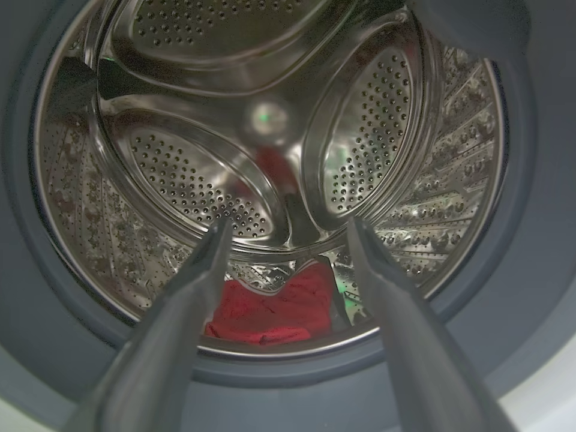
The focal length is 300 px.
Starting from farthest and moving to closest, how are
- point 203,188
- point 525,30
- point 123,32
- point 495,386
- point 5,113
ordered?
point 203,188 → point 123,32 → point 495,386 → point 5,113 → point 525,30

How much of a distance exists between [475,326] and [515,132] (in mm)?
128

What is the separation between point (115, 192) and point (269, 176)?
24.6 cm

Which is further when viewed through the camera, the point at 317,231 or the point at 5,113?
the point at 317,231

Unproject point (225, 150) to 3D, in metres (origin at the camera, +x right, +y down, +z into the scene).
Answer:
(-0.104, -0.107, 0.488)

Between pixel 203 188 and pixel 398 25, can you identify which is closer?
pixel 398 25

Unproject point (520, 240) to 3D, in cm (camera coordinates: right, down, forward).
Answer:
(14.3, 1.5, 17.6)

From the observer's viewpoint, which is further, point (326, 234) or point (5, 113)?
point (326, 234)

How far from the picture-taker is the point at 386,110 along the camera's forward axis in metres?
0.485

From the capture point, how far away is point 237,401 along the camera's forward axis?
23.4 cm

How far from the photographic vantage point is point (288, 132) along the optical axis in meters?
0.482

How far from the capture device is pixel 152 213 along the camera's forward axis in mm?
524

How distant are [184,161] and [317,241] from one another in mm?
287

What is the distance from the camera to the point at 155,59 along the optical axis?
424mm

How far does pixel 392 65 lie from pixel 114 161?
1.556 feet

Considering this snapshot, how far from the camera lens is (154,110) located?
1.517ft

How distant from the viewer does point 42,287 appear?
17.9 cm

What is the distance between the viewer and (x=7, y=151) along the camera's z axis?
0.156m

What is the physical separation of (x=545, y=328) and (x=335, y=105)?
1.312 feet

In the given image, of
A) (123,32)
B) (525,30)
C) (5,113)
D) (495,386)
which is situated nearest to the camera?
(525,30)

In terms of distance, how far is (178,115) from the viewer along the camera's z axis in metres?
0.462

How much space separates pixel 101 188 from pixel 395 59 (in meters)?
0.490

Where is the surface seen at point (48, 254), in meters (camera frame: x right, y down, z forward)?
(-0.160, 0.026, 0.197)
